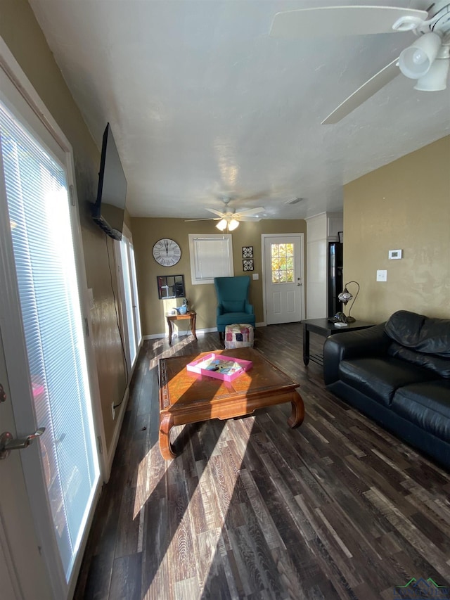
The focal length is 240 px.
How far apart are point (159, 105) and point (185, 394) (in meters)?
1.99

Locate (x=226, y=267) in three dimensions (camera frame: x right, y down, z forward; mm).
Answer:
(23, -703, 5148)

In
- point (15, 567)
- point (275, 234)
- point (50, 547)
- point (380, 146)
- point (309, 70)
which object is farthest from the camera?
point (275, 234)

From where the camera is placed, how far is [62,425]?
1062mm

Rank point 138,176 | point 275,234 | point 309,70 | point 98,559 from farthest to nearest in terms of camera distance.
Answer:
point 275,234
point 138,176
point 309,70
point 98,559

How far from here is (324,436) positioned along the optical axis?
185 centimetres

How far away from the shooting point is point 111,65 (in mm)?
1273

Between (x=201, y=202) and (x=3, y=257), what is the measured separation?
3414 mm

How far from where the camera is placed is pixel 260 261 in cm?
530

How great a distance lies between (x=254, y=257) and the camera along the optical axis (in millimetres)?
5258

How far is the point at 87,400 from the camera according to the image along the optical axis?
1407mm

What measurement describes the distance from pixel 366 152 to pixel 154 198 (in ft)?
8.91

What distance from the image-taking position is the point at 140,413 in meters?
2.29

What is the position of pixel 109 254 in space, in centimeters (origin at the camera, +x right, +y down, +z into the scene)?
(-108, -43, 221)

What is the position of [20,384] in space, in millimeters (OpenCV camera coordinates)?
(-638, 263, 737)

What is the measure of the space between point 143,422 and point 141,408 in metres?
0.23

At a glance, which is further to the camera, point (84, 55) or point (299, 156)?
point (299, 156)

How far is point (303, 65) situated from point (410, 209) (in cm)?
192

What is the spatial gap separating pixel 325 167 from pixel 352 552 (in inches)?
124

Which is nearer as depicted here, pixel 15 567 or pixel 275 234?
pixel 15 567

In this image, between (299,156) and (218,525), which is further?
(299,156)

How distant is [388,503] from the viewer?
51.5 inches

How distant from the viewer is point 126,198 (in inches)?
137
